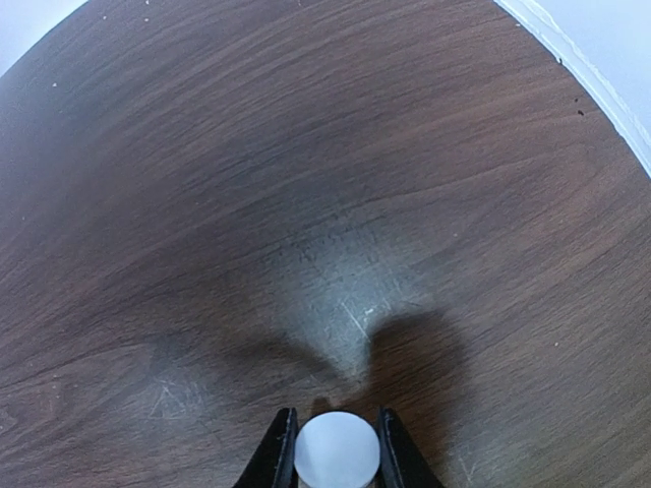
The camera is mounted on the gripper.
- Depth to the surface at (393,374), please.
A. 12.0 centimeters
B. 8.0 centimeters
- A
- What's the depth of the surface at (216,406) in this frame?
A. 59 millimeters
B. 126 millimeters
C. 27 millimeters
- B
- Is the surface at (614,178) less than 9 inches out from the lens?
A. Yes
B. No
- A
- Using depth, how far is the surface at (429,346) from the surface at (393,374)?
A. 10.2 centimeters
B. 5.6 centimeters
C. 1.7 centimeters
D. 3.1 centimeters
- C
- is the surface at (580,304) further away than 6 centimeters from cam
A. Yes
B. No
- A
